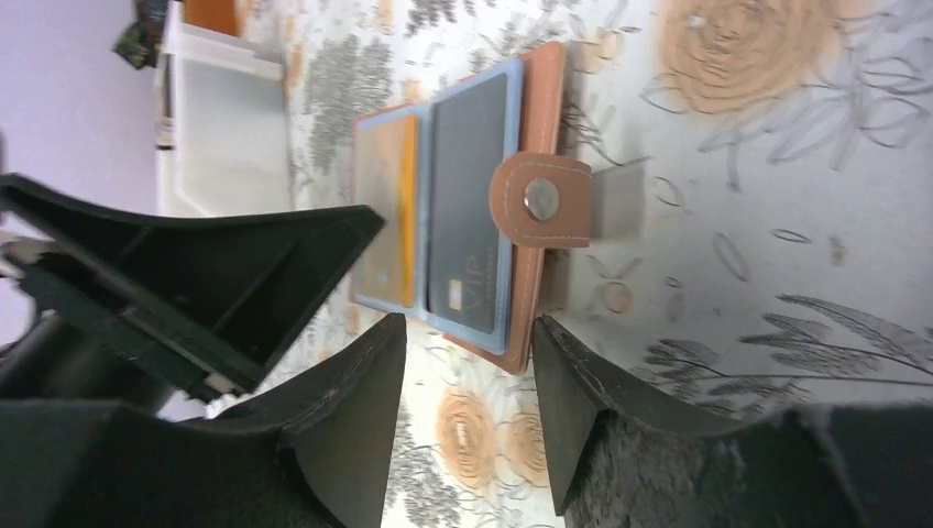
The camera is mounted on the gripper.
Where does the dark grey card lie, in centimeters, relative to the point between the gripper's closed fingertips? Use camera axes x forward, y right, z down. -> (2.5, 0.0, -7.0)
